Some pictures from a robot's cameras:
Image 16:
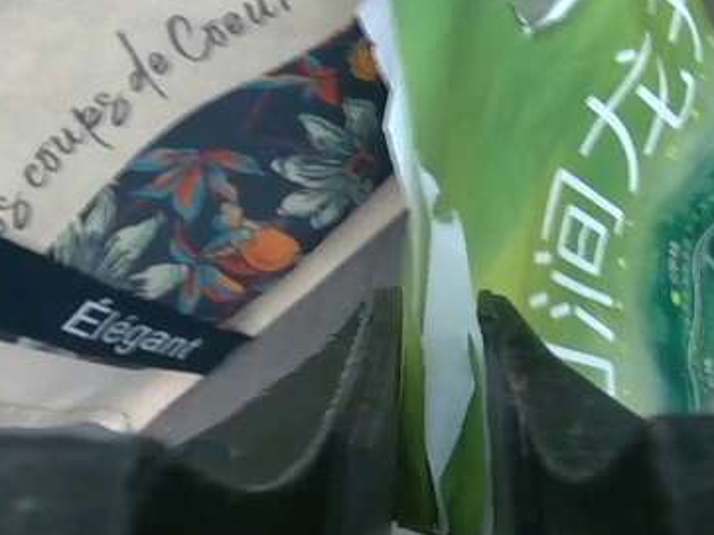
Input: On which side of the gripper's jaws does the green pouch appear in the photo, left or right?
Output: right
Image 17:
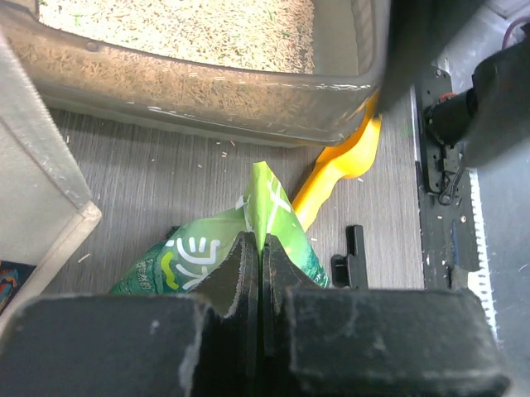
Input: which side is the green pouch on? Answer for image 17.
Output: left
